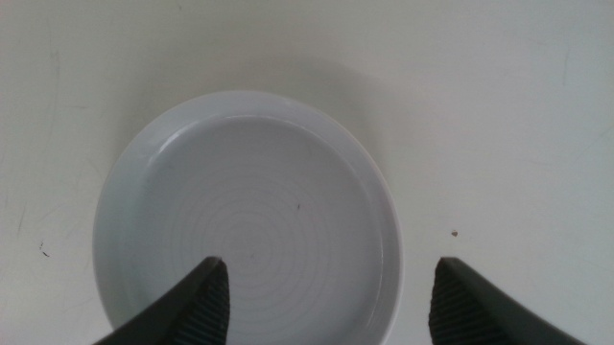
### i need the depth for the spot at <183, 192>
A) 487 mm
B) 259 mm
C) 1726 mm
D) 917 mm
B

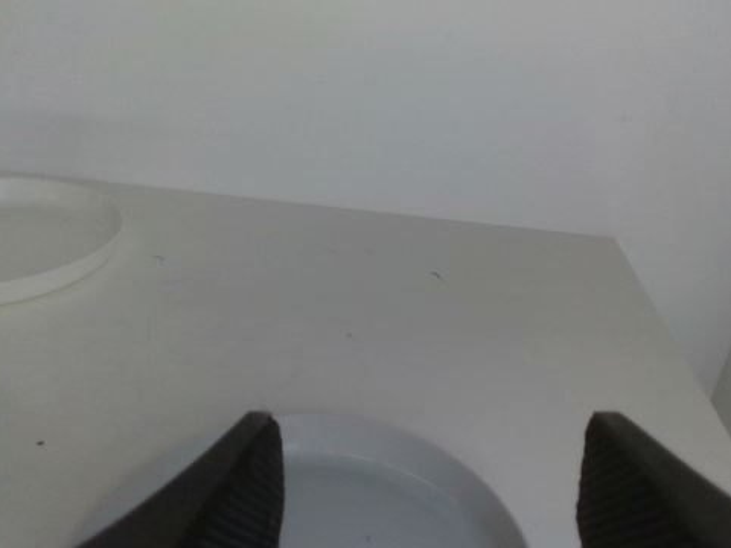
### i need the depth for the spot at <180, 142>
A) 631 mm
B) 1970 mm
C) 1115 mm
A

